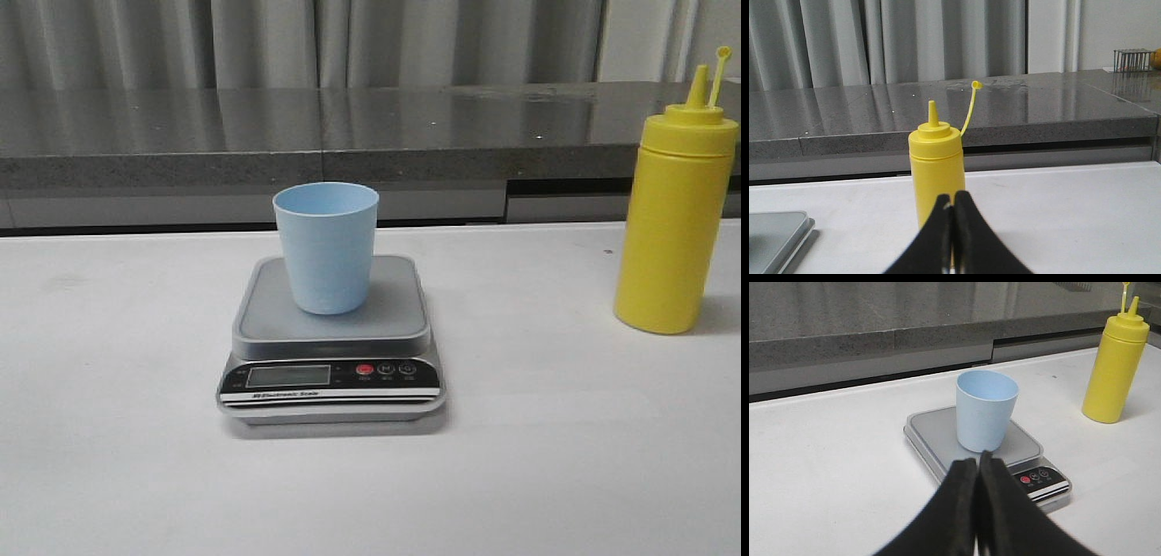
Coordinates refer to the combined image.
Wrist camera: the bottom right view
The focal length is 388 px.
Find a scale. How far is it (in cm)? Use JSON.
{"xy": [932, 434], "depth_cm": 49.4}
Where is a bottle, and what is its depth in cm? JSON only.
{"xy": [1115, 365], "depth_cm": 58.6}
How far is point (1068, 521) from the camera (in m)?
0.44
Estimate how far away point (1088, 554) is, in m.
0.07
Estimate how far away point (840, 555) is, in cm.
36.9
